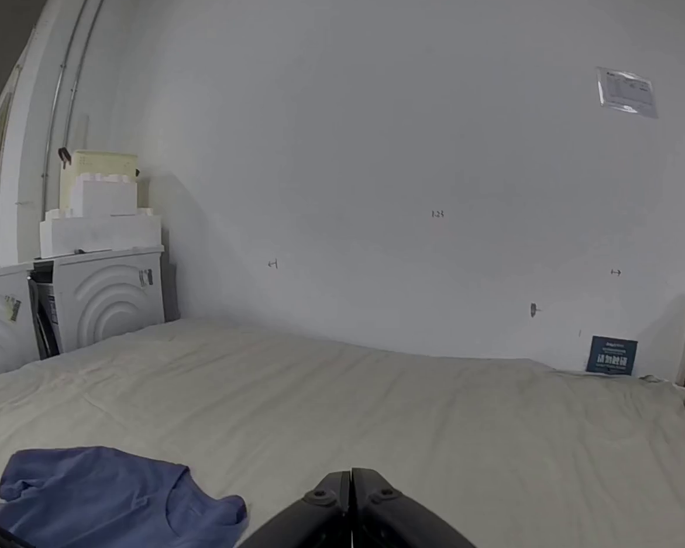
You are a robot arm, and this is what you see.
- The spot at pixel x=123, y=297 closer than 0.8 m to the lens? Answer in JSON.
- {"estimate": false}
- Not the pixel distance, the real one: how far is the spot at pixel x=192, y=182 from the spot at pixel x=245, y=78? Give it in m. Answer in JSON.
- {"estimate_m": 0.55}
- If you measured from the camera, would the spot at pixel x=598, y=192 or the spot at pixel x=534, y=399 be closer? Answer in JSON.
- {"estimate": "spot at pixel x=534, y=399"}
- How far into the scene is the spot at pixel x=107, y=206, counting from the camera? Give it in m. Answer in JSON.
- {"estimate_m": 1.21}
